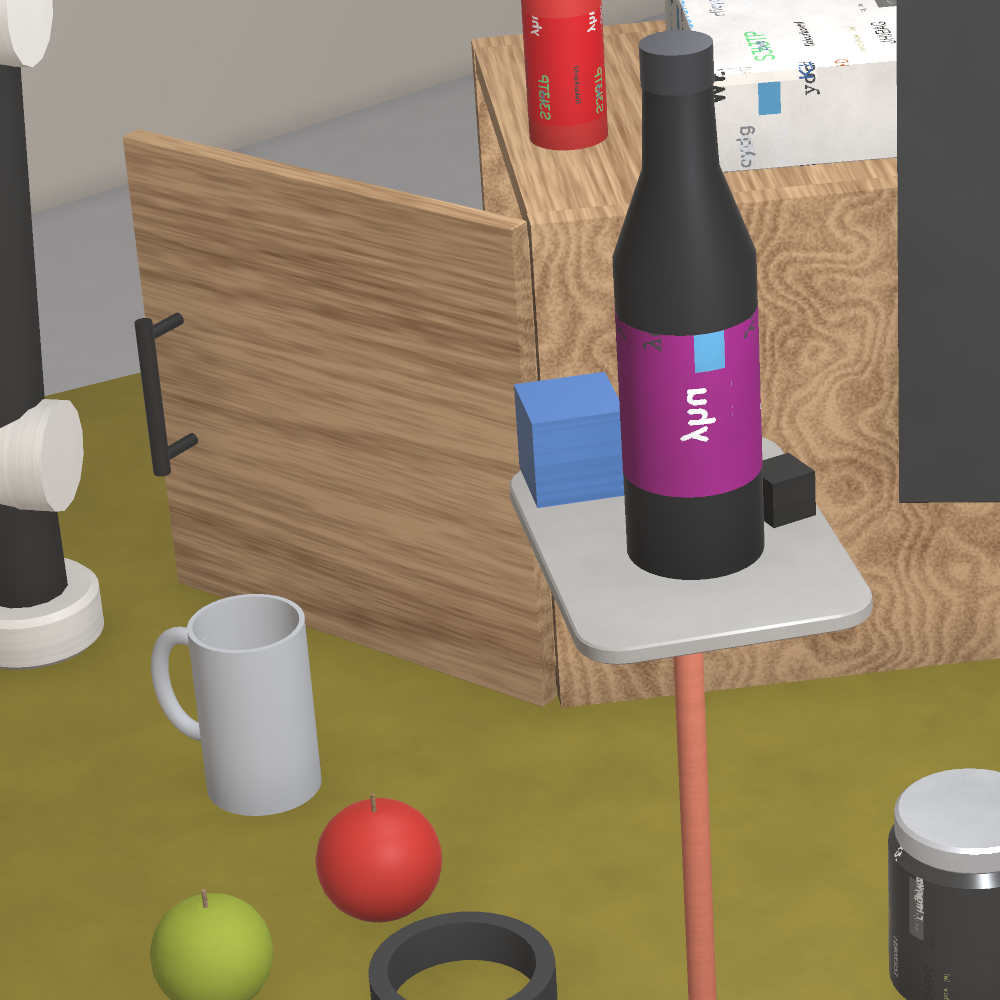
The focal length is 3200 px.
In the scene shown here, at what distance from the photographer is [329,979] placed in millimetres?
1660

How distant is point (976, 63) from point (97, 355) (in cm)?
282.1

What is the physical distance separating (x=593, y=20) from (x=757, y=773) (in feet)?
1.431

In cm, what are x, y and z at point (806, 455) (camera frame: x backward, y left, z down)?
(-182.6, -17.5, -2.5)

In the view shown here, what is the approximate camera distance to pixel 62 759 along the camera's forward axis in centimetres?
186.8

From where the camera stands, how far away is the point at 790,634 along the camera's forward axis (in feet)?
4.368

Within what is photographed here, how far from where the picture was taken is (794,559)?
1377 mm

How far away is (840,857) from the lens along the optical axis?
1729 mm

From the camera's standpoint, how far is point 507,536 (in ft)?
6.038

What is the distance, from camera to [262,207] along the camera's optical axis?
6.083 ft

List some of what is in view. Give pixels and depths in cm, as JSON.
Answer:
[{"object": "bottle", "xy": [687, 334], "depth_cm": 131.3}]

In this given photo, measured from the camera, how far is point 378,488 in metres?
1.891

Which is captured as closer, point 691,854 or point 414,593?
point 691,854

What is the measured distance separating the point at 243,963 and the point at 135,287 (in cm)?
305.5

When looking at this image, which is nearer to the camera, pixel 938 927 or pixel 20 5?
pixel 938 927

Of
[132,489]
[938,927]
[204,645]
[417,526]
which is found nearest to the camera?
[938,927]

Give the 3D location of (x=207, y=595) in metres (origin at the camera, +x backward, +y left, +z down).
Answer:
(-2.033, 0.186, 0.061)

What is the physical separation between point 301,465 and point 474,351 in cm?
17.8
